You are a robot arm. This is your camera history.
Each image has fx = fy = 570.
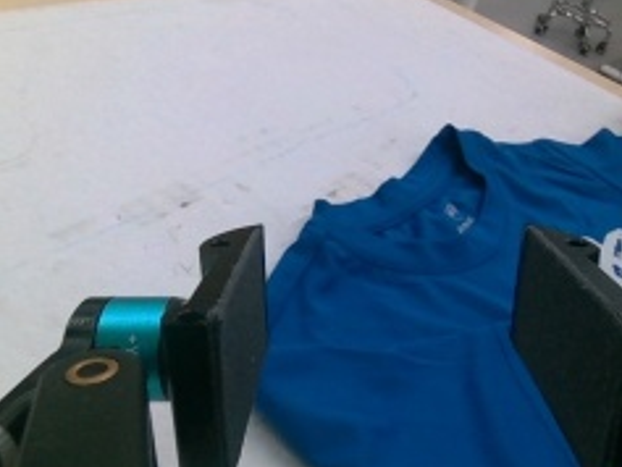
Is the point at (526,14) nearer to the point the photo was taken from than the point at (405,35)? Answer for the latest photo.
no
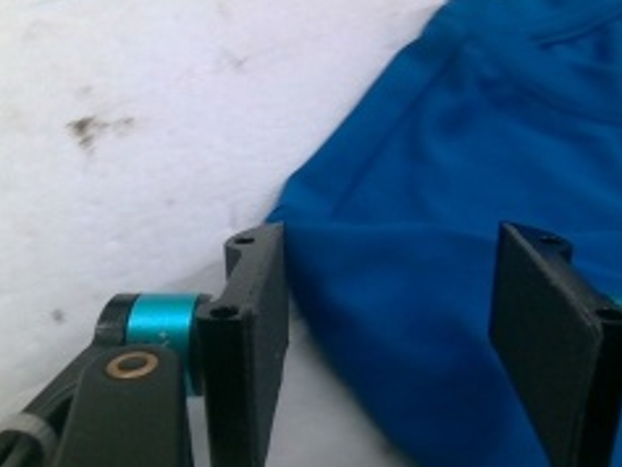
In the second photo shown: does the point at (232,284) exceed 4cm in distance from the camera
yes
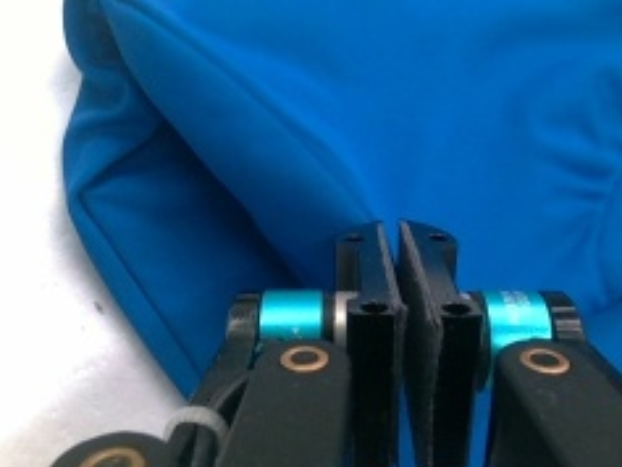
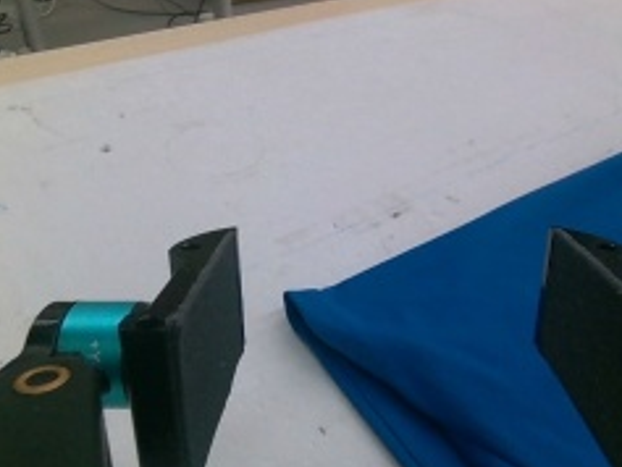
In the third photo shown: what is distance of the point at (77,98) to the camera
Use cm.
13.3cm
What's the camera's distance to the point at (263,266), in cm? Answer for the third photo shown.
12.1cm
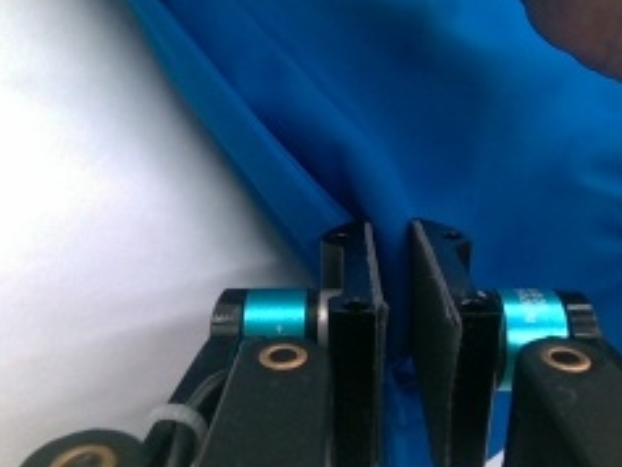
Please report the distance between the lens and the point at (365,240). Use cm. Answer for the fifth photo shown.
10.8cm
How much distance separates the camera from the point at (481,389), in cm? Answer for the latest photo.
8.4cm
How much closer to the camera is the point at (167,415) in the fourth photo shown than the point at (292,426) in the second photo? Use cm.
2.9cm
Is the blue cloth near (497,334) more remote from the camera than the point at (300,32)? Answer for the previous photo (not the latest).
no
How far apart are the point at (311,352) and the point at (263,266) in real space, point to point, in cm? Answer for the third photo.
4.7cm
